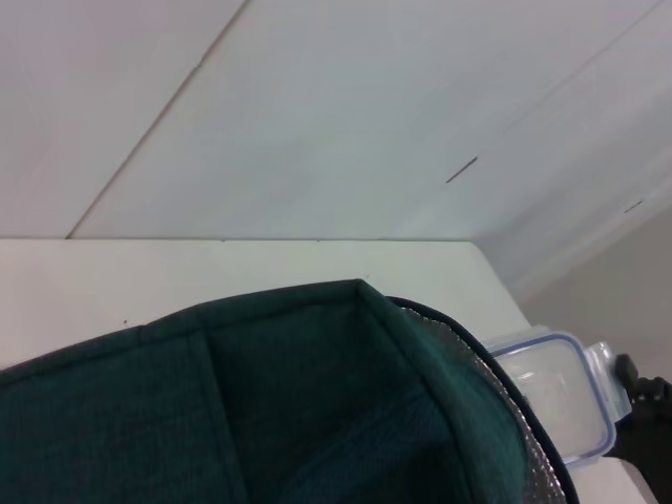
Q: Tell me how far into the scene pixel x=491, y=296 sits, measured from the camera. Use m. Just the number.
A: 0.855
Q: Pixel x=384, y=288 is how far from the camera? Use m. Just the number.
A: 0.680
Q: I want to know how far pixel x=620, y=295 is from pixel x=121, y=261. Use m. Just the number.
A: 1.262
